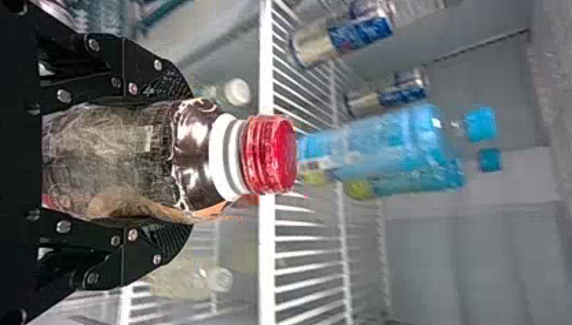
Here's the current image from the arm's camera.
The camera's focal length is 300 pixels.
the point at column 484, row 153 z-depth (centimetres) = 36.4
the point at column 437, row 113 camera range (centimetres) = 28.3
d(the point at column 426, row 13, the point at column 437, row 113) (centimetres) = 23.8
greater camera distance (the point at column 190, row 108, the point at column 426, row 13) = point at column 426, row 13
